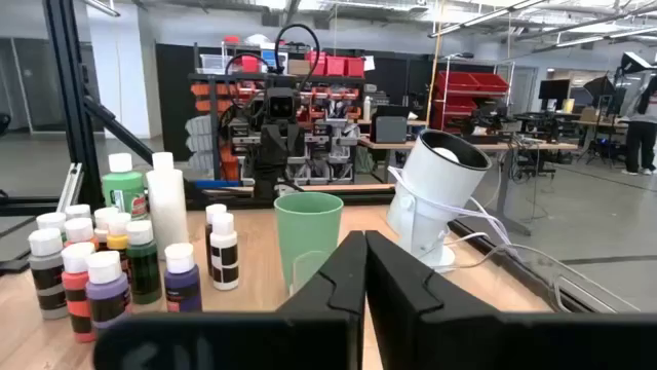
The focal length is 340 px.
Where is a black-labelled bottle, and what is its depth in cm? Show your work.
Position in the image: (46, 265)
Opposite edges: (43, 229), (50, 319)
Size in pixels = sqrt((50 - 43)**2 + (319 - 229)**2) = 90 px
Real size ~ 10.2 cm
Distance = focal length * real size / size in pixels = 340 * 10.2 / 90 = 38.5 cm
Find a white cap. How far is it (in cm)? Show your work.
Position in the image: (44, 239)
Opposite edges: (43, 230), (47, 255)
Size in pixels = sqrt((47 - 43)**2 + (255 - 230)**2) = 25 px
Real size ~ 2.8 cm
Distance = focal length * real size / size in pixels = 340 * 2.8 / 25 = 38.1 cm
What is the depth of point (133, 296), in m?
0.409
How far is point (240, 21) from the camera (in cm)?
452.5
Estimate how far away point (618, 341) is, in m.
0.036
